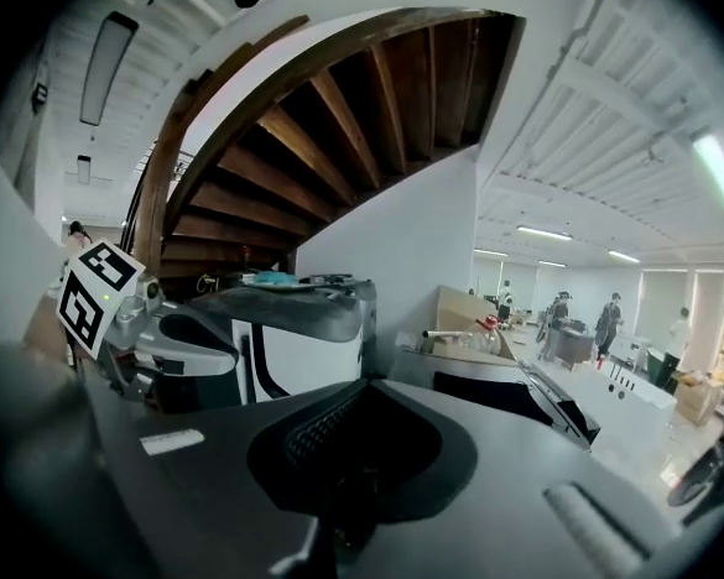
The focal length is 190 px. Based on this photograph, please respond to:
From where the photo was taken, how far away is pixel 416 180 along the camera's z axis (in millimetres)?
1527

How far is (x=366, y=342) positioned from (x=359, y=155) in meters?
1.31

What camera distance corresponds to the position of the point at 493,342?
0.93 m

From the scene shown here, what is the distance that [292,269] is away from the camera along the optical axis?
2037mm

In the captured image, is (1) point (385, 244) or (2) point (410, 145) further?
(1) point (385, 244)

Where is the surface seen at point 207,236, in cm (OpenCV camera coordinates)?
(-104.6, -35.1, 104.3)

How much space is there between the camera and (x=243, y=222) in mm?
1281

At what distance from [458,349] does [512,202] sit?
2871 millimetres

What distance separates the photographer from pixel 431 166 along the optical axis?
147.4cm

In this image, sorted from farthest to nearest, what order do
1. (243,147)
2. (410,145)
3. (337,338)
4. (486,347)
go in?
(410,145) > (486,347) > (243,147) > (337,338)

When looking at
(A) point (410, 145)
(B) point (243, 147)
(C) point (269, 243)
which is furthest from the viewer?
(C) point (269, 243)

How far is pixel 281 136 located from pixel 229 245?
1.09 m

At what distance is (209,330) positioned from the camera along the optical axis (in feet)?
0.59

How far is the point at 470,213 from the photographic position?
148.0 centimetres

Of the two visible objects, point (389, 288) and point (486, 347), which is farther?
point (389, 288)

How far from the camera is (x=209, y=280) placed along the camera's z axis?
122.5 cm

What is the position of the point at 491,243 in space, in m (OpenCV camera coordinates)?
(2.955, -1.067, 3.643)

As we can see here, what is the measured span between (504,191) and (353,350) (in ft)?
9.11

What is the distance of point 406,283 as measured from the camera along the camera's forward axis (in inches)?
66.86

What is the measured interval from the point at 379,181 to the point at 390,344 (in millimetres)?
1528

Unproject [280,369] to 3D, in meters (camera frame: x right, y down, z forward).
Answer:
(-0.248, 0.240, 0.519)

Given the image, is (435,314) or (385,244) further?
(385,244)

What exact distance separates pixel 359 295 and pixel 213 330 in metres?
1.08
